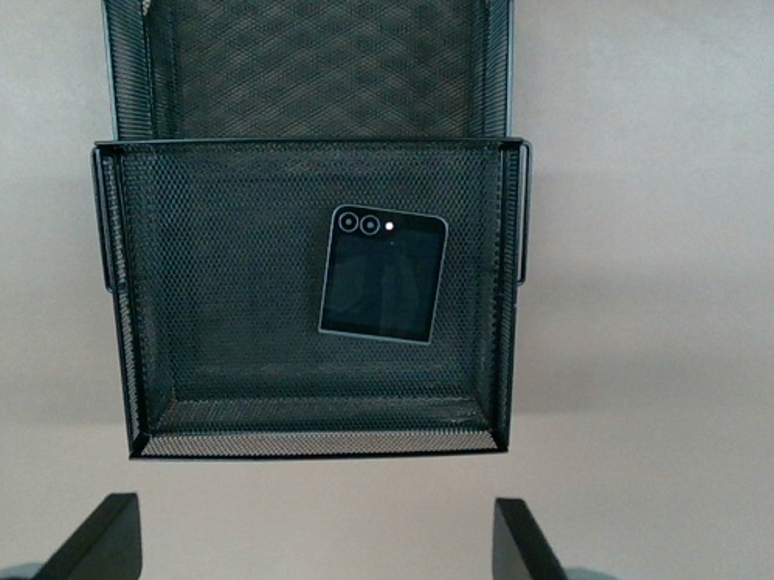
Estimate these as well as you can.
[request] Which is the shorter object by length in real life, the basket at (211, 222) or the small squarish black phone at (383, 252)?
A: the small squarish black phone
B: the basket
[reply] A
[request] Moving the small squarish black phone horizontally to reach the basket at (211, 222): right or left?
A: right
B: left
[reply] B
